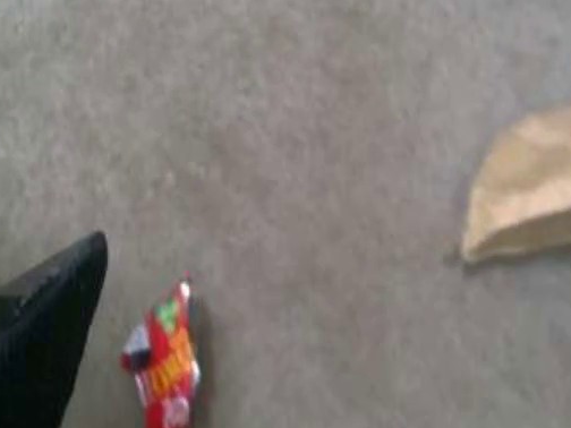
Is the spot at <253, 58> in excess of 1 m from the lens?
No.

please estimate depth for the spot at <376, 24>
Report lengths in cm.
41.8

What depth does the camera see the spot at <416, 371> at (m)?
0.314

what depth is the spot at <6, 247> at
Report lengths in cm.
33.7

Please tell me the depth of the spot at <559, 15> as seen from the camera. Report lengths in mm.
433

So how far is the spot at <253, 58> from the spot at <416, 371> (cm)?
20.0

